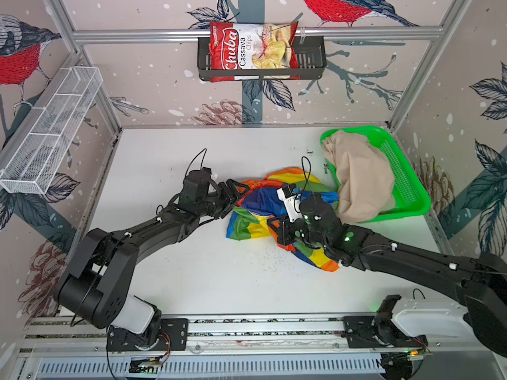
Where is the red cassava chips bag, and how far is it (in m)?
(249, 55), 0.911 m
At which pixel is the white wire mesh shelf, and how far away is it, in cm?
(50, 126), 81.0 cm
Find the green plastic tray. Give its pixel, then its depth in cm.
(410, 198), 96.4 cm
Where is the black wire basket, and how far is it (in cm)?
(310, 52), 98.0 cm
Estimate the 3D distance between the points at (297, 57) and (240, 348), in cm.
86.5
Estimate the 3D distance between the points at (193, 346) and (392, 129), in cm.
113.5
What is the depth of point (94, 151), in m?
1.196
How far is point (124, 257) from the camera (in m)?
0.453
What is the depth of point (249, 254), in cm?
88.8
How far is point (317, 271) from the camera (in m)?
0.842
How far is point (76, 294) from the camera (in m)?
0.440
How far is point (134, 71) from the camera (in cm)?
110.4
